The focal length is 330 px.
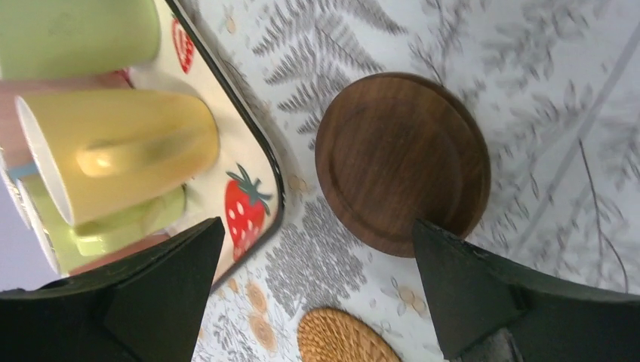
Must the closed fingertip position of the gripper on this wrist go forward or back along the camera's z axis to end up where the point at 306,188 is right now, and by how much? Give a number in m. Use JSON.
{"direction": "forward", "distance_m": 0.056}

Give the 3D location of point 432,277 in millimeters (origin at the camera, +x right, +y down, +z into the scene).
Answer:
(42, 35, 121)

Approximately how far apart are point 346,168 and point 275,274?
0.134m

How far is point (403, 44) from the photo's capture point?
0.450ft

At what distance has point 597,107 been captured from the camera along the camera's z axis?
102mm

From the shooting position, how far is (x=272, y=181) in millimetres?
220

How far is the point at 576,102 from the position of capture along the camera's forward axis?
105 millimetres

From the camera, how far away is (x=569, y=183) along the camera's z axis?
0.113 metres

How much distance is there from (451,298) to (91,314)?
3.85 inches

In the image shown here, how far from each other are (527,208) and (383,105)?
7.2 centimetres

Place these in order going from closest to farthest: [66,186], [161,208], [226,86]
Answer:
[66,186] → [226,86] → [161,208]

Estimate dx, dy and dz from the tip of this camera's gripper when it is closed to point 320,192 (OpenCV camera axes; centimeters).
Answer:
(0.1, -1.4, 5.0)

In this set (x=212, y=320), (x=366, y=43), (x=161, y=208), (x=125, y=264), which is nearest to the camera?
(x=125, y=264)

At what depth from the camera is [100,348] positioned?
6.8 cm

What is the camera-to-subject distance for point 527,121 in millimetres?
116

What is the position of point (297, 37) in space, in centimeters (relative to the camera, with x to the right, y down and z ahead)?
(-1.3, -7.9, 17.3)

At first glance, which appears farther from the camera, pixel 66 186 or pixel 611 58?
pixel 66 186

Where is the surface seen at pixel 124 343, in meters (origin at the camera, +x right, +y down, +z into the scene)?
(-0.046, 0.037, 0.075)

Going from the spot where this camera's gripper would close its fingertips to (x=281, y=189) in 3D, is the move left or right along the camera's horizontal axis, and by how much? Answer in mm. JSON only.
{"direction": "left", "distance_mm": 21}

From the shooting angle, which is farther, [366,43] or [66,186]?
[66,186]

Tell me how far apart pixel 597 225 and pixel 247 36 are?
0.197 metres

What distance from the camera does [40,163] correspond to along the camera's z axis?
215 mm

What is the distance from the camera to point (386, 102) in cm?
14.4

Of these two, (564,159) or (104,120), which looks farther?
(104,120)

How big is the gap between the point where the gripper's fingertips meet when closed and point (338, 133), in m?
0.049

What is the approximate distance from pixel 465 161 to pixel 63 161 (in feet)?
0.640

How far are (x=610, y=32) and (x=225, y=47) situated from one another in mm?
198
